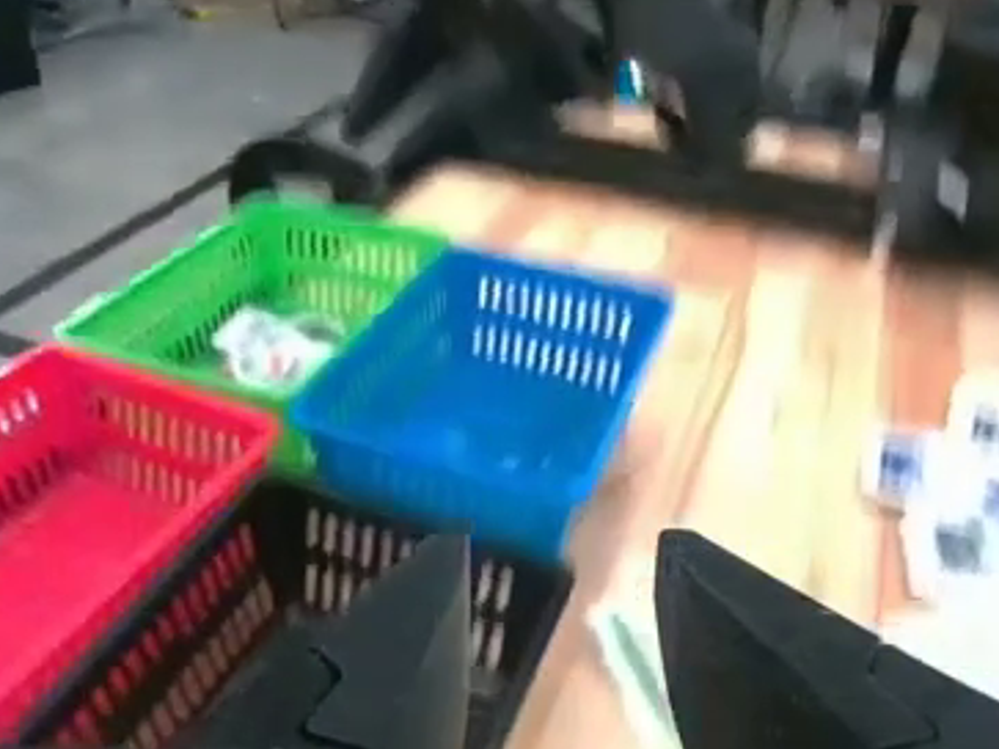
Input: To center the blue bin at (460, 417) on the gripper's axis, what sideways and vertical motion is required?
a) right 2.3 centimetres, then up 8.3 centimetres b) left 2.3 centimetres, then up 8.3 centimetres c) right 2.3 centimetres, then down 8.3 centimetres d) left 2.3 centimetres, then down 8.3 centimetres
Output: d) left 2.3 centimetres, then down 8.3 centimetres
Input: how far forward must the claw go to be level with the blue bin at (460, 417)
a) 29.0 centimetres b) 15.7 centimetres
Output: a) 29.0 centimetres
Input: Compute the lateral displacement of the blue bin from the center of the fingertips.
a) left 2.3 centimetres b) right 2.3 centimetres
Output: a) left 2.3 centimetres
